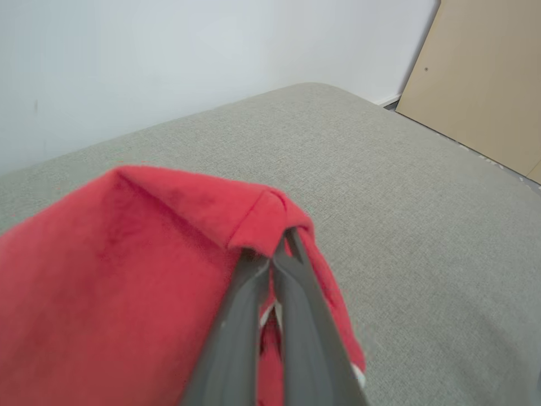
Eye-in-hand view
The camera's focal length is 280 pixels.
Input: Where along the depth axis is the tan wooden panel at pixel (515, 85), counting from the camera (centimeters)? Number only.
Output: 91.8
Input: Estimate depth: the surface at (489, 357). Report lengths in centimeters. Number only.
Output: 21.2
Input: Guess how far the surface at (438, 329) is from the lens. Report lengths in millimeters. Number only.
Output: 216
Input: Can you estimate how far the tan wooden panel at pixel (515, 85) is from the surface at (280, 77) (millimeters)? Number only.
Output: 854
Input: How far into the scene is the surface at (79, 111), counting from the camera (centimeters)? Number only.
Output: 42.8
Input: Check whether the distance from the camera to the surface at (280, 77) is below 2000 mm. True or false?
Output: True.
